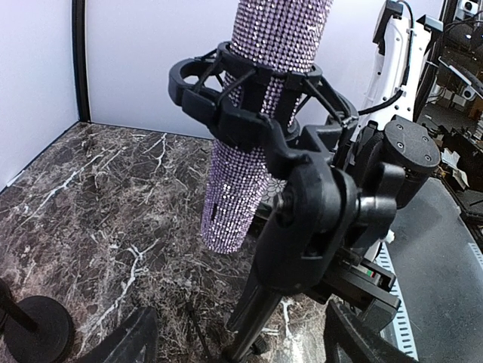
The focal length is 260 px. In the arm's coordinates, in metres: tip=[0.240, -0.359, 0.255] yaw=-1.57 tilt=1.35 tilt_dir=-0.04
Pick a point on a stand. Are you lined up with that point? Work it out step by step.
Stand: pixel (39, 332)
Where the gripper would land, going straight down: below the picture
Error right in the picture ≈ -0.225 m
Error up in the picture ≈ 0.025 m
Picture right, in the arm's axes = (cos(yaw), sin(yaw)) = (cos(-1.57), sin(-1.57)) = (0.001, -1.000)
Picture up, in the arm's axes = (-sin(yaw), cos(yaw)) = (1.000, 0.001)
Move = error right * picture right + error up * picture up = -0.225 * (0.001, -1.000) + 0.025 * (1.000, 0.001) = (0.025, 0.225) m
Target = tip + move = (0.240, -0.359) + (0.025, 0.225) = (0.265, -0.134) m
Distance to move = sqrt(0.025^2 + 0.225^2) = 0.226 m
Lined up (within 0.02 m)? 0.226 >= 0.02, so no
